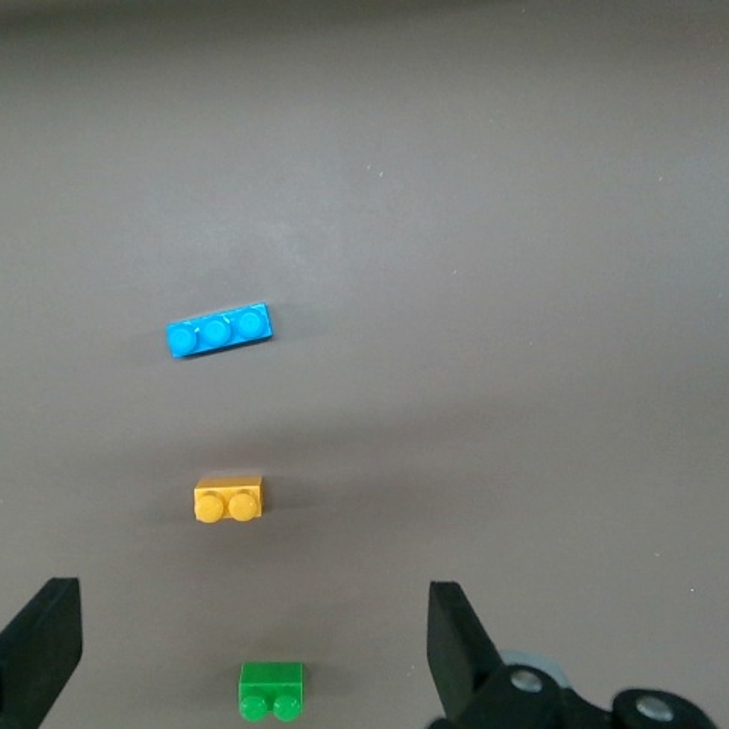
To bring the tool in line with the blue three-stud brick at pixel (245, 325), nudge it left.
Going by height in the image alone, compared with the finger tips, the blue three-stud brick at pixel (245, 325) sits higher.
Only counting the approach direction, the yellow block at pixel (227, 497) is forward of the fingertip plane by 0.387 meters.
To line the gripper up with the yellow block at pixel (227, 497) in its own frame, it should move 0.055 meters to the left and 0.092 meters down.
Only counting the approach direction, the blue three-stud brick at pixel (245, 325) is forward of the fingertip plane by 0.380 meters.
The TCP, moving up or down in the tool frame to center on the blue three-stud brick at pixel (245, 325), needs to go 0.070 meters up.
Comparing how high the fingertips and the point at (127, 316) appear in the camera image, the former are lower.
